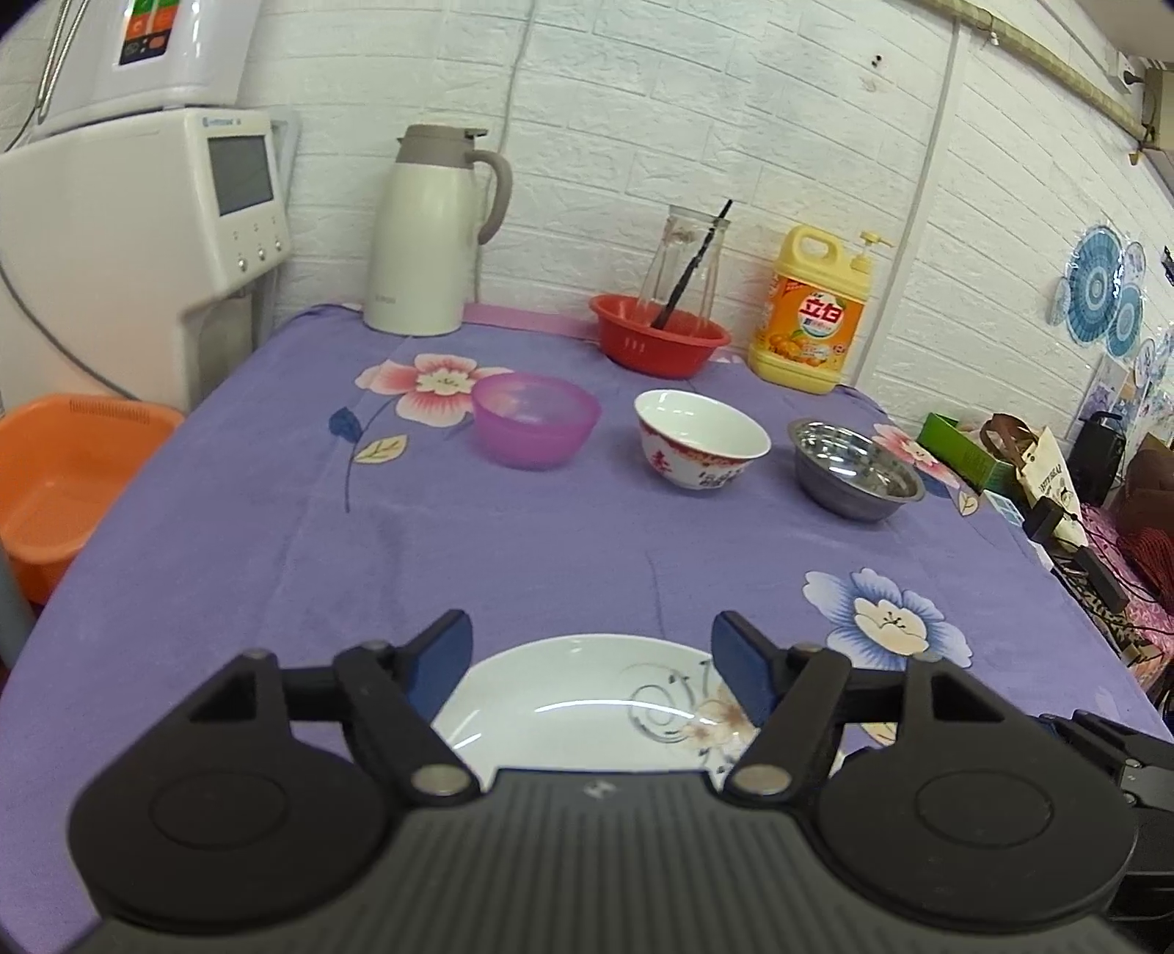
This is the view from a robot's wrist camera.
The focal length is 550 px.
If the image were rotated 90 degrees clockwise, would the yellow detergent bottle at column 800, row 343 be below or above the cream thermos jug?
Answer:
Below
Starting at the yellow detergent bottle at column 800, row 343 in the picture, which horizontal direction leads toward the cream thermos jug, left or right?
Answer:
Left
